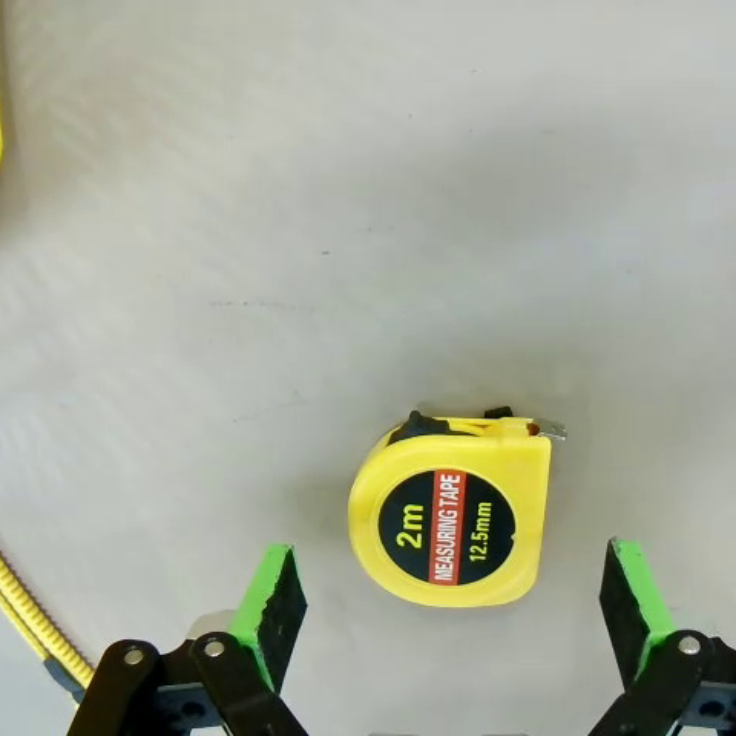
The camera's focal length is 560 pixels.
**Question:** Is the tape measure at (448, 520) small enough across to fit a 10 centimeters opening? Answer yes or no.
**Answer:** yes

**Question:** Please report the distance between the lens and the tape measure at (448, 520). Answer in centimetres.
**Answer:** 15 centimeters

